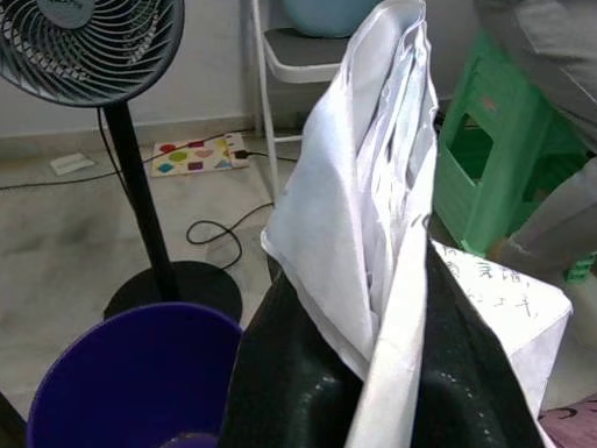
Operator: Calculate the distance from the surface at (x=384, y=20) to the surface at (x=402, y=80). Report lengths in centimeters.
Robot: 1.5 centimeters
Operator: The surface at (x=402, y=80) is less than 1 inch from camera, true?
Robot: nope
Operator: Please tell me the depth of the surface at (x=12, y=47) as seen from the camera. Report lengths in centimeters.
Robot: 58.1 centimeters
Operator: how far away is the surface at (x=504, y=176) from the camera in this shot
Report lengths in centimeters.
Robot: 92.5 centimeters
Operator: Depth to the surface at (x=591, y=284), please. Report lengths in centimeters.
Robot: 111.7 centimeters
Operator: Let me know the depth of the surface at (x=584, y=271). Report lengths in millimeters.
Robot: 1007 millimeters
